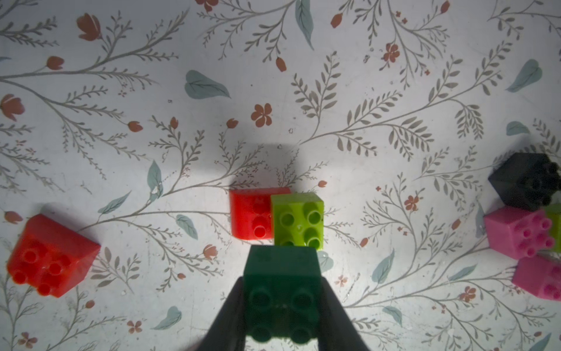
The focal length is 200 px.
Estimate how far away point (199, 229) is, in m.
0.158
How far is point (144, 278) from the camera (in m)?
0.159
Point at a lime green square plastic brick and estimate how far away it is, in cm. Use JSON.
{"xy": [297, 210], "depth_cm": 12.1}
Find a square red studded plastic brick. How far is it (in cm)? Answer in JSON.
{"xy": [250, 201], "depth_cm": 13.7}
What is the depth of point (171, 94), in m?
0.143
